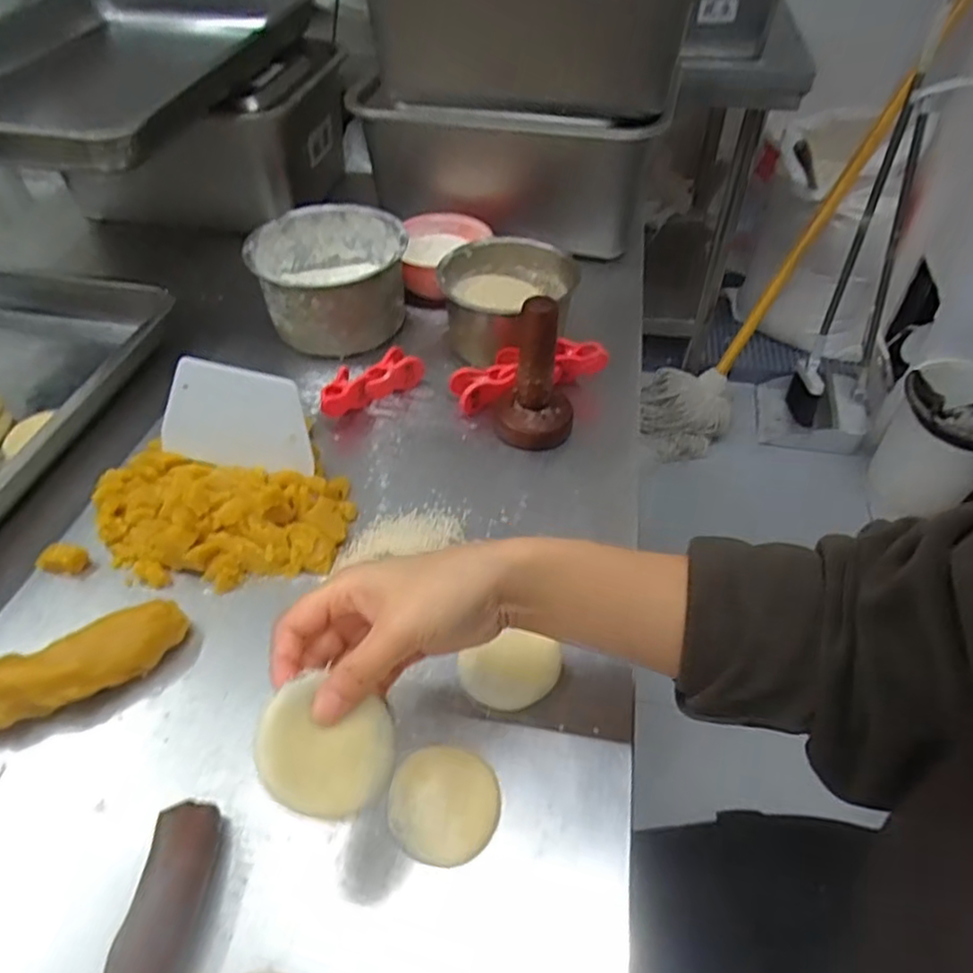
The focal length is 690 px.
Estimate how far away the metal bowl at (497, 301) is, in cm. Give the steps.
Edge pixels: (437, 276), (580, 276)
Physical size ≈ 13.8 cm
Apparent size = 580 − 437 = 143 px
Distance from the camera = focal length × physical size ÷ apparent size = 690 × 13.8 ÷ 143 = 66.6 cm
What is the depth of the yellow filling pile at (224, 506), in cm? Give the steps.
Edge pixels: (93, 495), (343, 545)
Physical size ≈ 19.2 cm
Apparent size = √((343 − 93)² + (545 − 495)²) = 255 px
Distance from the camera = focal length × physical size ÷ apparent size = 690 × 19.2 ÷ 255 = 52.0 cm
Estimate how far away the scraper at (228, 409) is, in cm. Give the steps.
Edge pixels: (161, 423), (314, 458)
Physical size ≈ 12.3 cm
Apparent size = √((314 − 161)² + (458 − 423)²) = 157 px
Distance from the camera = focal length × physical size ÷ apparent size = 690 × 12.3 ÷ 157 = 54.1 cm
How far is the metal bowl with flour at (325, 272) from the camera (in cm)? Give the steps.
Edge pixels: (242, 249), (406, 249)
Physical size ≈ 16.3 cm
Apparent size = 406 − 242 = 164 px
Distance from the camera = focal length × physical size ÷ apparent size = 690 × 16.3 ÷ 164 = 68.6 cm
